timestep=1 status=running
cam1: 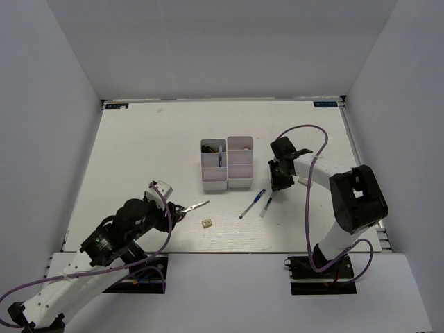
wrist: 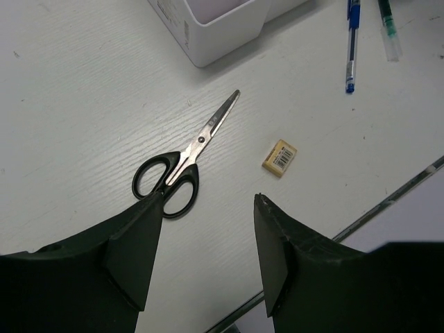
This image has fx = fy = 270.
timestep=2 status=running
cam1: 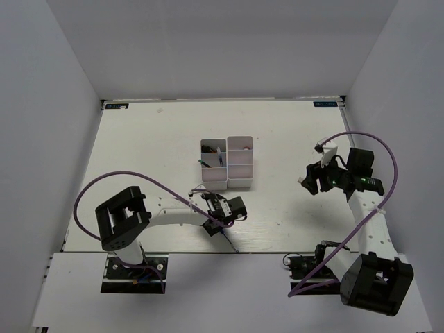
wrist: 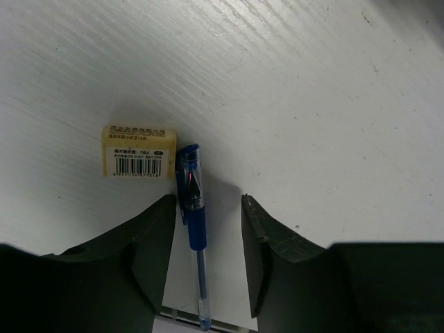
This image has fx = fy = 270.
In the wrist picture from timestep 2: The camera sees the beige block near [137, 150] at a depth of 0.120 m.
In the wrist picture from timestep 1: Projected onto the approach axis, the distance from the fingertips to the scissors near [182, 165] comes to 0.097 m.
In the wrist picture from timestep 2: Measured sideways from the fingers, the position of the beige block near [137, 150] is 0.030 m to the left.
